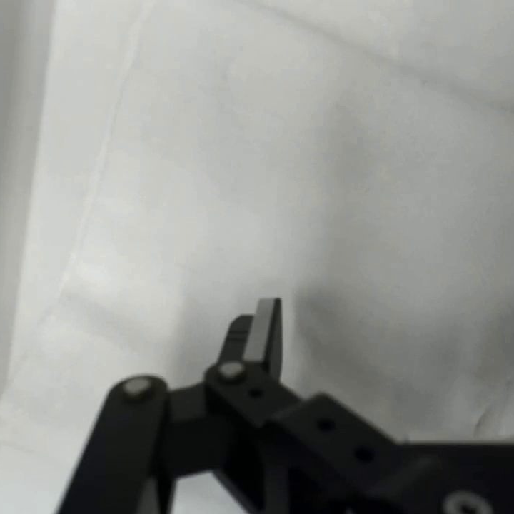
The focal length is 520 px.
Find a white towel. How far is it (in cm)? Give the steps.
Pixel: (311, 183)
Opposite edges: (89, 209), (513, 371)
Apparent span = sqrt((513 - 89)^2 + (371 - 209)^2) = 454 px
Actual span ≈ 14.4 cm
Distance from the camera = focal length * actual span / apparent span = 520 * 14.4 / 454 = 16.5 cm
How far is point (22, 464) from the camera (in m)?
0.208
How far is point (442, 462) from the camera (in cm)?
8.0
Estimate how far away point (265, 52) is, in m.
0.152
